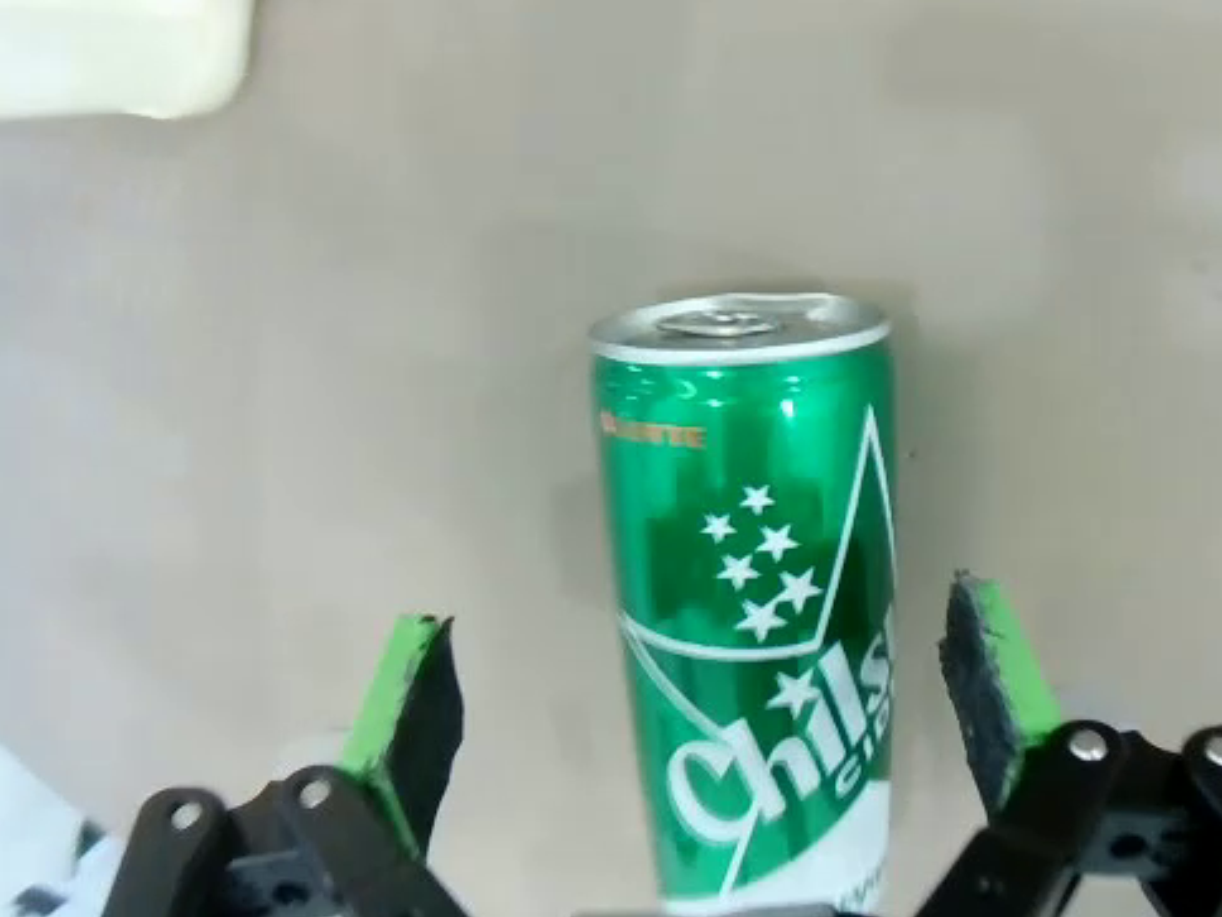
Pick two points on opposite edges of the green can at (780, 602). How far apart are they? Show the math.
Real size ~ 4.9 cm
Edge pixels: (619, 605), (892, 600)
Size in pixels = sqrt((892 - 619)**2 + (605 - 600)**2) = 273 px
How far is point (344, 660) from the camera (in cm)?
24.5
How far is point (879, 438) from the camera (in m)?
0.153
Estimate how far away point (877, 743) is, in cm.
16.2
